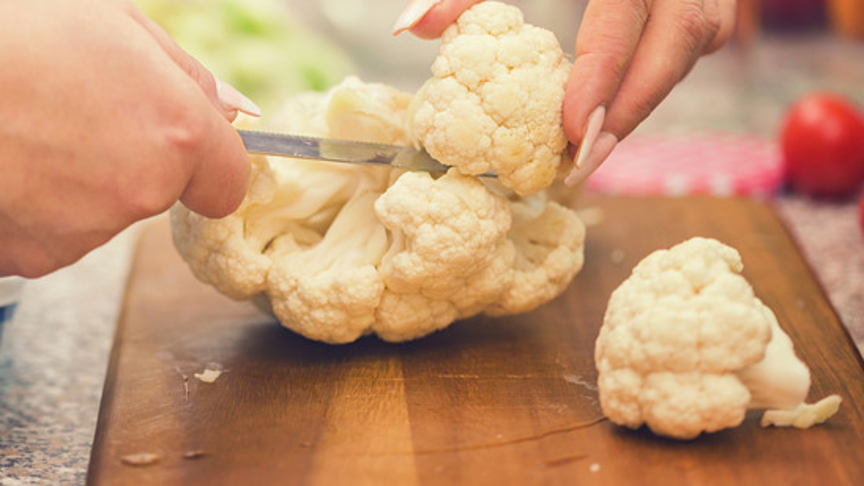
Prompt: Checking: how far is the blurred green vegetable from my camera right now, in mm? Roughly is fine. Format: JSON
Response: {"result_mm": 1066}

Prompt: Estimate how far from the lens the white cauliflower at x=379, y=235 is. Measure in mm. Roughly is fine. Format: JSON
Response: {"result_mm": 646}

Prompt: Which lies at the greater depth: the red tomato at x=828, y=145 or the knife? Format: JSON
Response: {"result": "red tomato"}

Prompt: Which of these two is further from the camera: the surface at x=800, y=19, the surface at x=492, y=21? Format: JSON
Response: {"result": "surface at x=800, y=19"}

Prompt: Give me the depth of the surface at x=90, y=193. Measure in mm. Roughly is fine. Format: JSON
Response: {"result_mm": 558}

